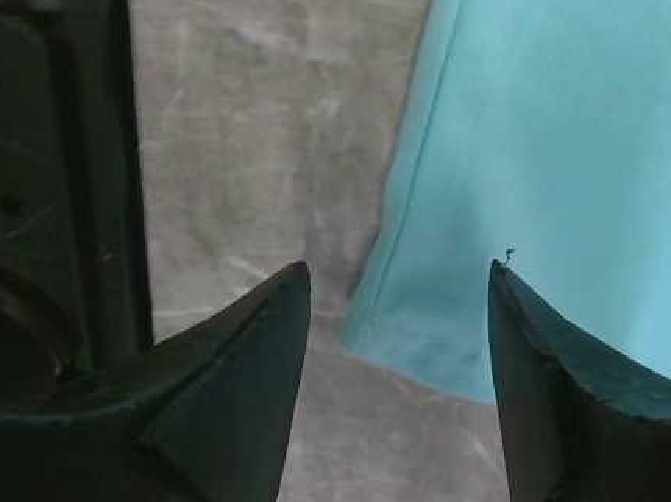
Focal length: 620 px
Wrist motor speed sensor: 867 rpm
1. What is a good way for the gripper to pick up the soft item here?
Pinch a fold or an edge of it gently and lift slowly so it doesn't slip out.
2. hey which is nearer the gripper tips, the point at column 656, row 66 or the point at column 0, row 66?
the point at column 656, row 66
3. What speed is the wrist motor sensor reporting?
It is reporting 867 rpm.
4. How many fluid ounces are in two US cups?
Two US cups hold 16 US fluid ounces.
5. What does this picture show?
Two dark gripper fingers are held above a light turquoise piece of fabric on a mottled grey surface, with a black object along the left edge.
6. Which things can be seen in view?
A turquoise cloth, a grey surface, a black object at the left and two dark gripper fingers.
